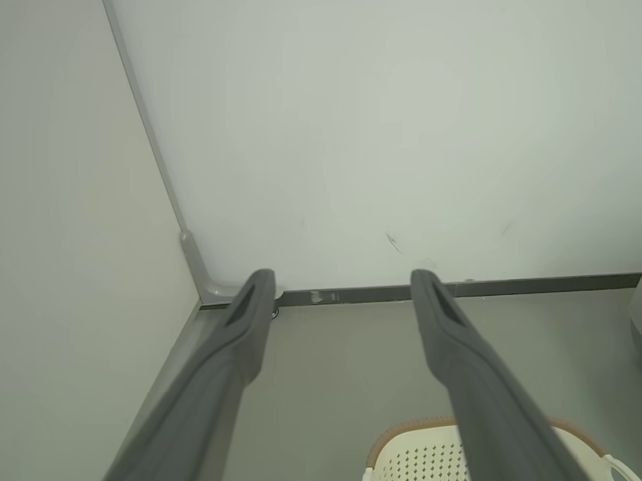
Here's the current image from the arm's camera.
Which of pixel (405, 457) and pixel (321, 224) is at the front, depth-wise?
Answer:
pixel (405, 457)
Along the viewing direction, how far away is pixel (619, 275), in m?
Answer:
0.805
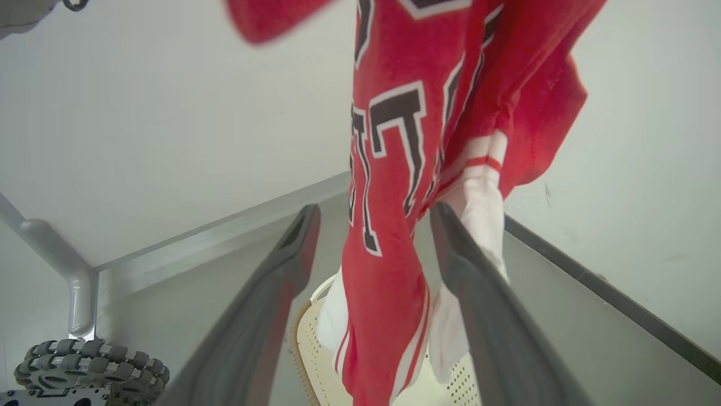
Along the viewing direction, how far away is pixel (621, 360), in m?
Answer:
0.598
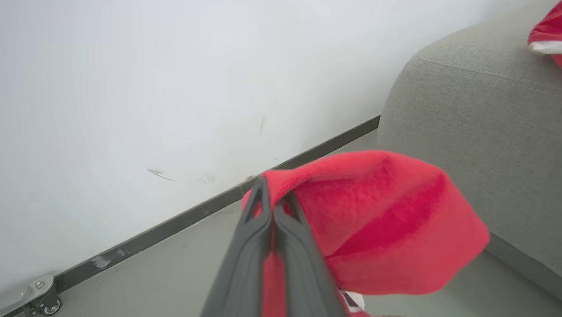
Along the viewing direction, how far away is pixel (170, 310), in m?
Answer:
0.474
